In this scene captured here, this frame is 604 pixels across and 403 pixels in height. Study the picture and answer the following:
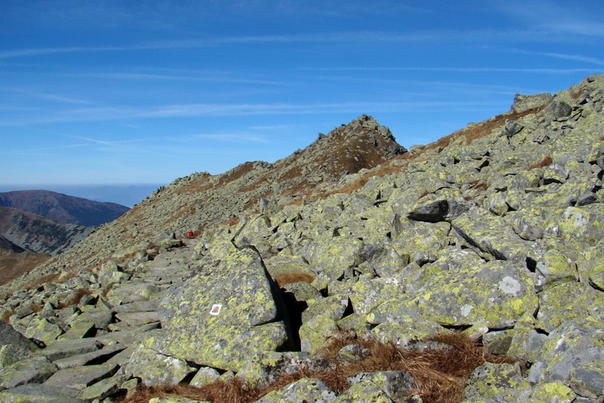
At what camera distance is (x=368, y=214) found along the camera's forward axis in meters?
15.5

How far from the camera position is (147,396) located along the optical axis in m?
7.62

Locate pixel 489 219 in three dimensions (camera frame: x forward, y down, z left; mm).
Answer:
(9223, 462, -4760)

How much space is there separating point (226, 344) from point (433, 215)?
7250mm

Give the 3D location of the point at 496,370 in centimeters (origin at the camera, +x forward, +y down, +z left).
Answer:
(518, 242, -279)

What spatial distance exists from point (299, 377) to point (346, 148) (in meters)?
67.7

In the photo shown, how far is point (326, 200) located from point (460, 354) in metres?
16.0

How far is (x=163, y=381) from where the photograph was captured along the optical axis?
7916 millimetres

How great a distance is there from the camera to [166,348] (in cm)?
894

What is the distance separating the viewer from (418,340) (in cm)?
669

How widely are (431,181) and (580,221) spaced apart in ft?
28.7

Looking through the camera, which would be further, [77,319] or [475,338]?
[77,319]

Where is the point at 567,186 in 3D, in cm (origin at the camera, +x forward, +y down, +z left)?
(907, -38, -670)

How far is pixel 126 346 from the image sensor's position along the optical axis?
37.6 ft

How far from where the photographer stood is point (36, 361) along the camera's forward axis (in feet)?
34.0

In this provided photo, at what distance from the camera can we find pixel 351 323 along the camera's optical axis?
8.23 meters

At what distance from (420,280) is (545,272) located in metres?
2.85

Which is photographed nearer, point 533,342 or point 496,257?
point 533,342

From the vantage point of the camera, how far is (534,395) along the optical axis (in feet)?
14.5

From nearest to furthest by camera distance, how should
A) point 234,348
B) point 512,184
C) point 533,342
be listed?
point 533,342 < point 234,348 < point 512,184

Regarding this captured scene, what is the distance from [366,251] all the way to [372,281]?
93.3 inches

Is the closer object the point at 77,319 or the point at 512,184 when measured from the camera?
the point at 512,184

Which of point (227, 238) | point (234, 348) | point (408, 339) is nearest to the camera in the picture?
point (408, 339)
